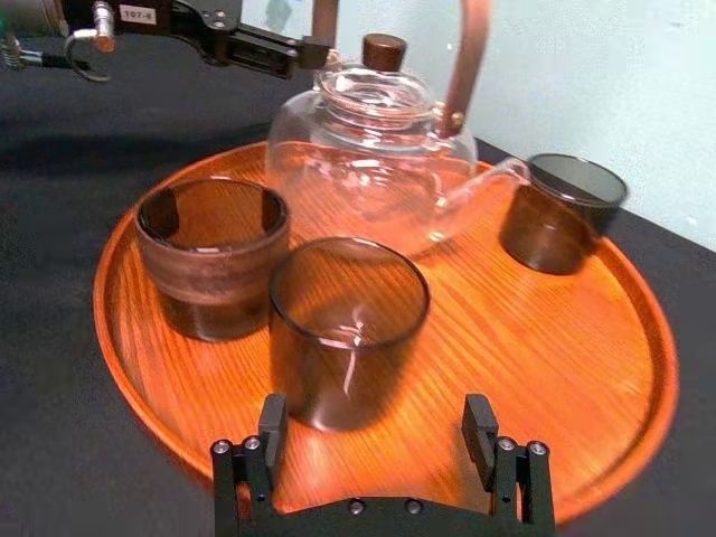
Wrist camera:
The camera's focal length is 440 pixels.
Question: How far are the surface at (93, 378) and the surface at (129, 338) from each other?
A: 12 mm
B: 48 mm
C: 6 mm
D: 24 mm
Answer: D

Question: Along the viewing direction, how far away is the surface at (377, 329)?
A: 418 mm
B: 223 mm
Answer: B

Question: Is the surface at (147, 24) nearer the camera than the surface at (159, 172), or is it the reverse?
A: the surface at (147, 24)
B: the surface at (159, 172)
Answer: A

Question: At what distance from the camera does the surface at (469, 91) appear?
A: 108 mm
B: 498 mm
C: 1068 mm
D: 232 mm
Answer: D

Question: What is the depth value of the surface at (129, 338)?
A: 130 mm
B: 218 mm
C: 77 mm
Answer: B

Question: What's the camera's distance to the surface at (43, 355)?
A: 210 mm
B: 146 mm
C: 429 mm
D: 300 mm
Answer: A

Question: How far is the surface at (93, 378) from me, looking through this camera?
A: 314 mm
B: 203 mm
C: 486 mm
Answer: B

